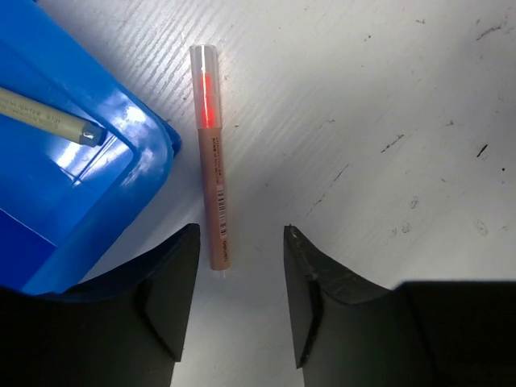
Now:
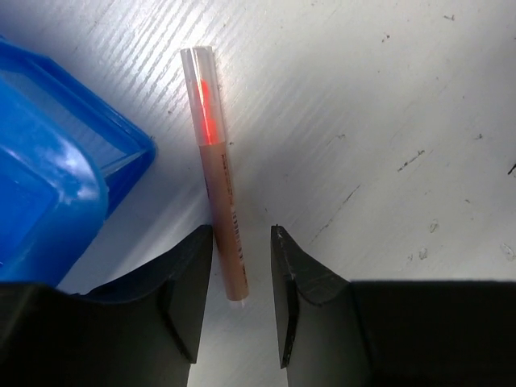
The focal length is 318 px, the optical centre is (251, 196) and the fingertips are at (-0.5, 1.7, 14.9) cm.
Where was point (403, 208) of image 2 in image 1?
[386, 186]
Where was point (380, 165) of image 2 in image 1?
[365, 147]
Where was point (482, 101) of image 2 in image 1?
[451, 92]
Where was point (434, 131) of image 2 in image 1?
[412, 117]
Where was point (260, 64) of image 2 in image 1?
[261, 59]
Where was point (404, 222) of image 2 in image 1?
[388, 198]
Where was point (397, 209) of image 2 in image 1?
[381, 186]
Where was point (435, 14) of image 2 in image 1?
[409, 18]
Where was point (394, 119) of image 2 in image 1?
[377, 107]
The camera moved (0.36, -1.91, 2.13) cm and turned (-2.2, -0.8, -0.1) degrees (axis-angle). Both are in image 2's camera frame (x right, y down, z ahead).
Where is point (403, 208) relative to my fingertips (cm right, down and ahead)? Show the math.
Match in image 1: (386, 186)
Lens distortion: small
Corrected for the turn = (386, 186) rotated by (2.2, 0.8, 0.1) degrees = (392, 174)
Shift in y = 174 - 208 = -34 px
Pixels from centre = 174 - 196 = -22 px
Depth = (focal length · move down - pixels from centre · move ahead) / shift = (318 · (-1.91) - (-22) · 2.13) / (-34) = (-607.38 - (-46.86)) / (-34) = -560.52 / (-34) = 16.5 cm
Right of the camera = (x - centre x) · depth / focal length = (403 - 251) · 16.5 / 318 = 7.9 cm
Down from the camera = (y - centre y) · depth / focal length = (208 - 196) · 16.5 / 318 = 0.6 cm
From the fingertips = (right, down, depth) - fingertips = (7.9, 0.6, 16.5) - (-0.5, 1.7, 14.9) = (8.4, -1.1, 1.6) cm
Between the fingers? no
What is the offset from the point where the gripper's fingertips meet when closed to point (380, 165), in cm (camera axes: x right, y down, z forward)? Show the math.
Match in image 1: (365, 147)
Lens distortion: small
Corrected for the turn = (365, 147) rotated by (2.2, 0.8, 0.1) degrees = (371, 134)
Shift in y = 134 - 165 = -31 px
Pixels from centre = 134 - 196 = -62 px
Depth = (focal length · move down - pixels from centre · move ahead) / shift = (318 · (-1.91) - (-62) · 2.13) / (-31) = (-607.38 - (-132.06)) / (-31) = -475.32 / (-31) = 15.3 cm
Right of the camera = (x - centre x) · depth / focal length = (380 - 251) · 15.3 / 318 = 6.2 cm
Down from the camera = (y - centre y) · depth / focal length = (165 - 196) · 15.3 / 318 = -1.5 cm
From the fingertips = (right, down, depth) - fingertips = (6.2, -1.5, 15.3) - (-0.5, 1.7, 14.9) = (6.7, -3.2, 0.4) cm
Between the fingers? no
